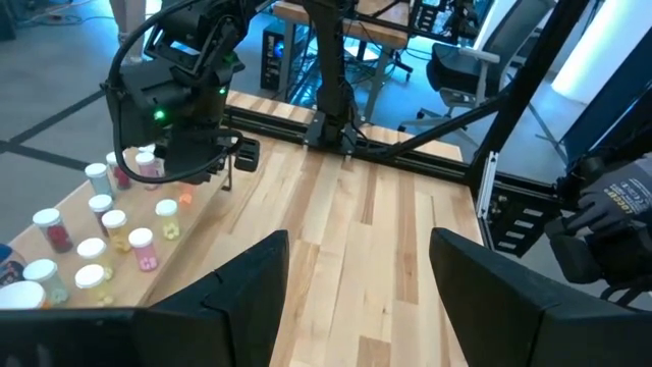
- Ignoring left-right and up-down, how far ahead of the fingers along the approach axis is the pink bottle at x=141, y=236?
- 0.267 m
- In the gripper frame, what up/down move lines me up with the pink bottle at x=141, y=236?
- down 0.142 m
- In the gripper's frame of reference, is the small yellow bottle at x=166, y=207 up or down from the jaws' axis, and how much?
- down 0.126 m
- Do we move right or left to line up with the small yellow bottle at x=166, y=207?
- left
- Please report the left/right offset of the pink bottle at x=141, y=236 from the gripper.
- left 0.246 m
